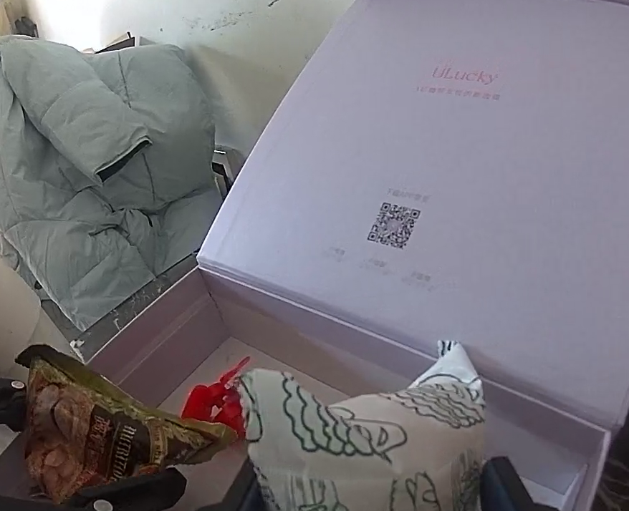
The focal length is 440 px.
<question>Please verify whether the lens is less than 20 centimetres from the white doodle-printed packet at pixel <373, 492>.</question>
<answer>yep</answer>
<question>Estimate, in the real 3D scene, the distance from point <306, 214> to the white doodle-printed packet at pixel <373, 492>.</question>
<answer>approx. 15.4 centimetres</answer>
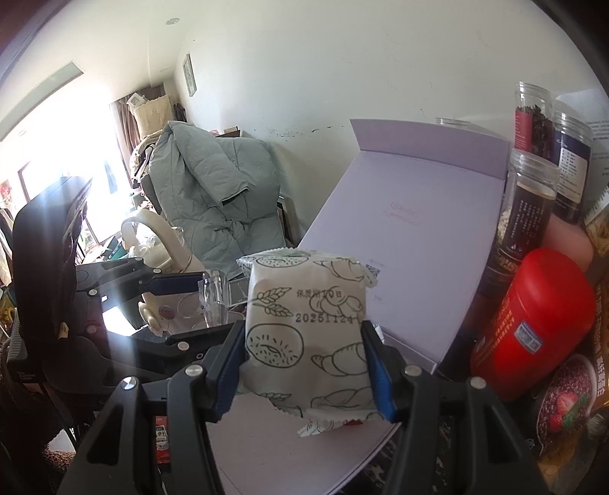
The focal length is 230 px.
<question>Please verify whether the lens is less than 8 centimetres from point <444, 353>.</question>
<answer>nope</answer>
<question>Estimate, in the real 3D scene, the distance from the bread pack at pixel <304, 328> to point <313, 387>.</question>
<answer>approx. 2.6 centimetres</answer>
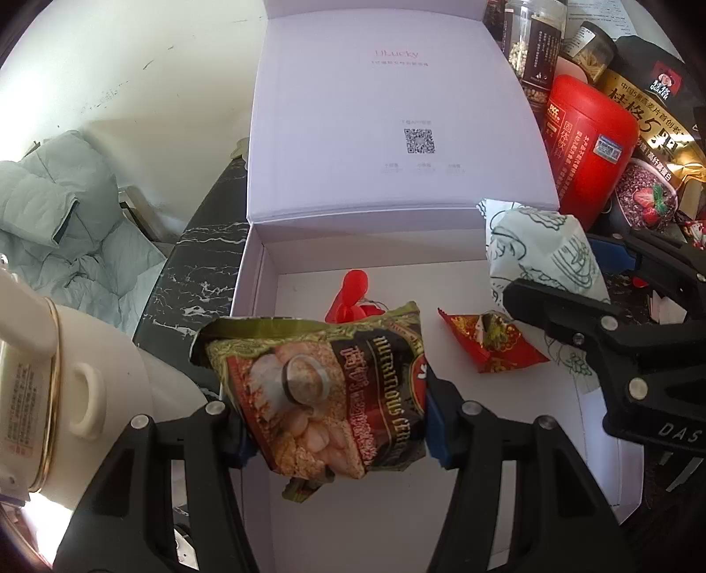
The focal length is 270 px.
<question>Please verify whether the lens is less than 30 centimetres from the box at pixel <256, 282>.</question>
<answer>yep</answer>
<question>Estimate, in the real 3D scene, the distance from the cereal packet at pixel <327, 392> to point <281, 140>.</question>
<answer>approx. 15.5 centimetres</answer>
